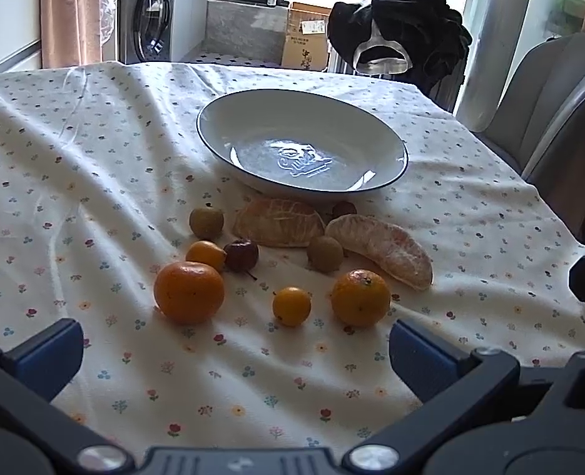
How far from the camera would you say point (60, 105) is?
About 49.5 cm from the camera.
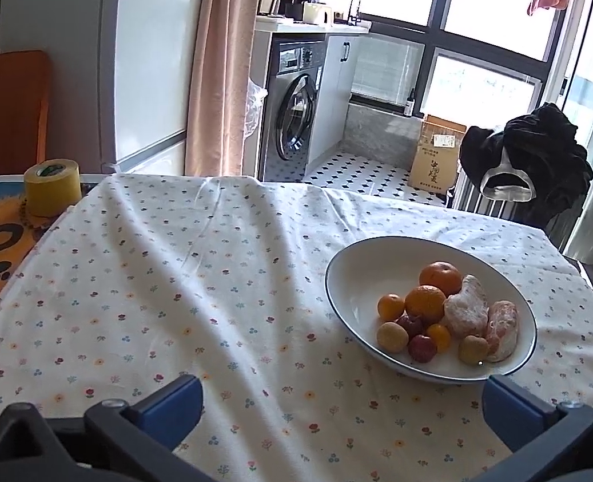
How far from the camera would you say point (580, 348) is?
About 38.2 cm from the camera.
